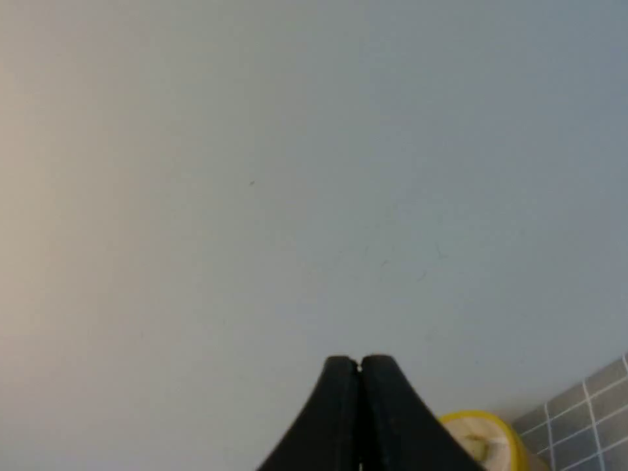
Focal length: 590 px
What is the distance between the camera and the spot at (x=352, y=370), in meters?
0.106 m
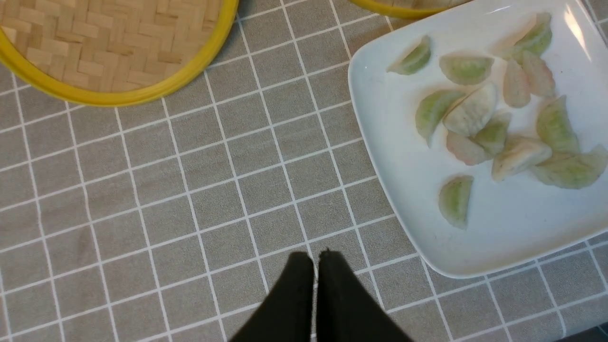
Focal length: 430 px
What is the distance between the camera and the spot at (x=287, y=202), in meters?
0.402 m
